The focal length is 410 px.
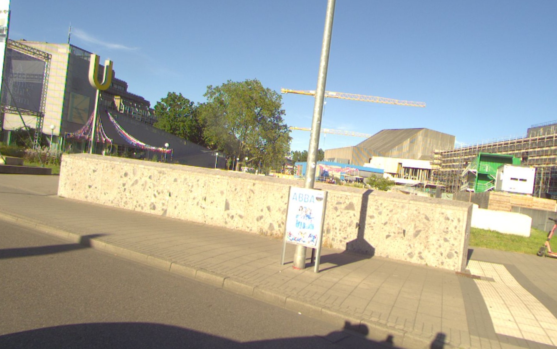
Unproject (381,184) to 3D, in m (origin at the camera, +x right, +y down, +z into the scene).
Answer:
(12.69, 1.16, 49.49)

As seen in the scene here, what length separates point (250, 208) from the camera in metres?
10.6

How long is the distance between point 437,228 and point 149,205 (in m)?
7.67

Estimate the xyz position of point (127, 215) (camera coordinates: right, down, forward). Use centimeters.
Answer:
(-380, 101, 1080)

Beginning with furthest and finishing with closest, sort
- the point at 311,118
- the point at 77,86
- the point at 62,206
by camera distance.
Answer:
the point at 77,86
the point at 62,206
the point at 311,118

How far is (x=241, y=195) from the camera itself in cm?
1065

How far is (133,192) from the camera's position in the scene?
39.2 feet

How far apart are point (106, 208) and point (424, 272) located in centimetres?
865

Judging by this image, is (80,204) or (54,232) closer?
(54,232)

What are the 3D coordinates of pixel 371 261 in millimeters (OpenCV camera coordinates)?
(1987, 1779, 8509)

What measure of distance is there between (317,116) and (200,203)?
5.53 meters

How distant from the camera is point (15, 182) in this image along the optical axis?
1557 centimetres

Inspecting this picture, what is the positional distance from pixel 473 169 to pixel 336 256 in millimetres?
69126

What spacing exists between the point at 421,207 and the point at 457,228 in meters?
0.89

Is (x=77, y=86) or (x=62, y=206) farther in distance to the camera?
(x=77, y=86)

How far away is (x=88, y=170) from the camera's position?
1260 centimetres

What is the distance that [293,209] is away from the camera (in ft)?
21.9

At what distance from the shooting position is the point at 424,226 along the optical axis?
350 inches

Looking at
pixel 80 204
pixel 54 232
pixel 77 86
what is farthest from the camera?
pixel 77 86

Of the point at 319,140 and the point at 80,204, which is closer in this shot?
the point at 319,140

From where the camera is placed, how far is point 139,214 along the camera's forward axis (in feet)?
38.1

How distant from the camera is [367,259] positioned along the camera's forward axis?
8.99 meters

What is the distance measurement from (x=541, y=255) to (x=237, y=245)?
33.2 feet
